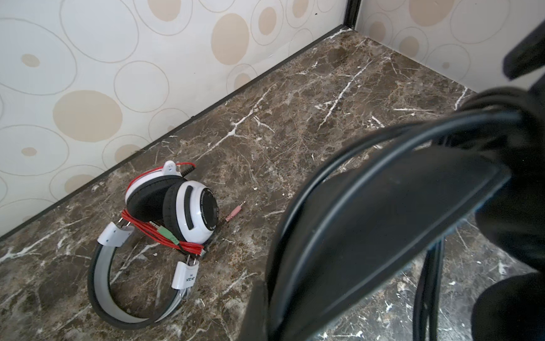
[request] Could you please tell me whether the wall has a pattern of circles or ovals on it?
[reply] Yes, it does.
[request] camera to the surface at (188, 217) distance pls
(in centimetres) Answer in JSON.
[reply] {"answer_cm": 30.5}
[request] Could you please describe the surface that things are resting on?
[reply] It is a dark brown, marble-patterned surface with pale veins.
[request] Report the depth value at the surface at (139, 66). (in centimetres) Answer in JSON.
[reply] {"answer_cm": 41.6}
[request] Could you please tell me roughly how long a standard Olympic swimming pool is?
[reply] An Olympic swimming pool is 50 metres long.
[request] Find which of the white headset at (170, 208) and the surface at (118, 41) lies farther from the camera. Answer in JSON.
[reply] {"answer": "surface at (118, 41)"}
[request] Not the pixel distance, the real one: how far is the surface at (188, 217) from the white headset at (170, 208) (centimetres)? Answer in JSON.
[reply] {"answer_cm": 2.7}
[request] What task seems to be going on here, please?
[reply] The gripper seems to be approaching a pair of headphones, perhaps to pick them up.
